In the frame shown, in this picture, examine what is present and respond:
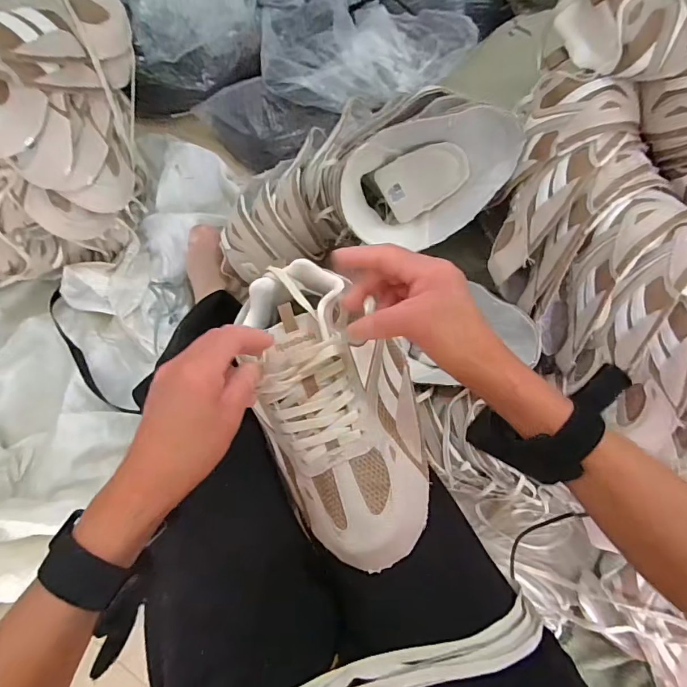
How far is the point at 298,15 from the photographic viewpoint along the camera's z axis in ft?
2.869

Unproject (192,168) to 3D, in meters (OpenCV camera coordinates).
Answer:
(-0.295, -0.343, 0.844)

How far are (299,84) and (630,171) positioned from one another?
582mm

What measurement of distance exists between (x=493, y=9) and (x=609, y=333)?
2.467ft

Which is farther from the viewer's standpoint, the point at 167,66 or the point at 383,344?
the point at 167,66

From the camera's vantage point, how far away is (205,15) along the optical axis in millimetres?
795

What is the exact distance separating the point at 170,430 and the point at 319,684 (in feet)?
0.705

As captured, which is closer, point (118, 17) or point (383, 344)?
point (383, 344)

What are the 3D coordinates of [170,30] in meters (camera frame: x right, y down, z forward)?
(-0.320, -0.578, 0.797)

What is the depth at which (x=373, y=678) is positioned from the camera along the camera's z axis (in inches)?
11.80

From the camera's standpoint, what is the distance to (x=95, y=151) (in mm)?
545

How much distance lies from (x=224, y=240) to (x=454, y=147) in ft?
1.212

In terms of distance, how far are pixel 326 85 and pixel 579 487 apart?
78.6 centimetres

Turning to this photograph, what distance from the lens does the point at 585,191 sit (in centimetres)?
46.9

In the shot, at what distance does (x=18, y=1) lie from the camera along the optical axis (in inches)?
16.91

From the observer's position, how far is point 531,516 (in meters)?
0.630

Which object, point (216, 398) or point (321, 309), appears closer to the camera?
point (216, 398)

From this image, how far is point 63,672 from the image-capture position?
0.682 feet

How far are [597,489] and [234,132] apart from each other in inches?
34.43

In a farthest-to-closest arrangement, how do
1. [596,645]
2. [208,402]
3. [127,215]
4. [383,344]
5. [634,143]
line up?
[127,215], [596,645], [634,143], [383,344], [208,402]

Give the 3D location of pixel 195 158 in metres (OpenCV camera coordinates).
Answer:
(-0.290, -0.363, 0.848)

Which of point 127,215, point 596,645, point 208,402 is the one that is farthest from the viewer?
point 127,215

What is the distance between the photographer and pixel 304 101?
2.631 feet
